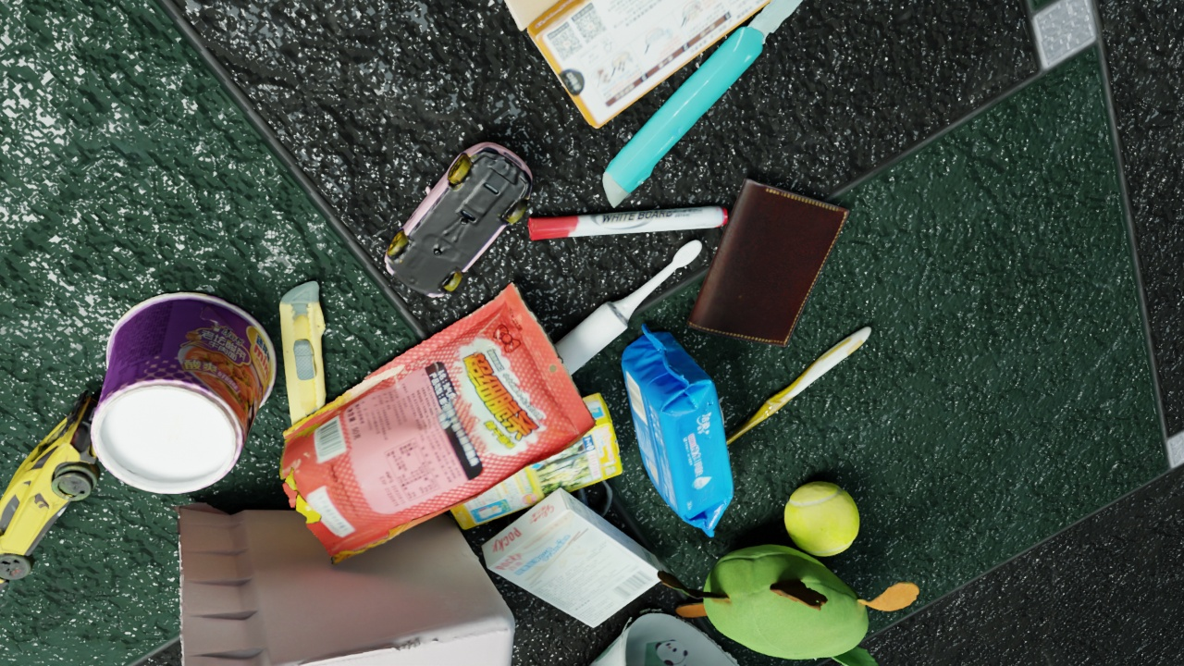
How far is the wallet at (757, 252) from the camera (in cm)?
65.2
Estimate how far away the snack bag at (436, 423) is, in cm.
59.7
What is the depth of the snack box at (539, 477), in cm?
66.1
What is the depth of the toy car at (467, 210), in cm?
57.0
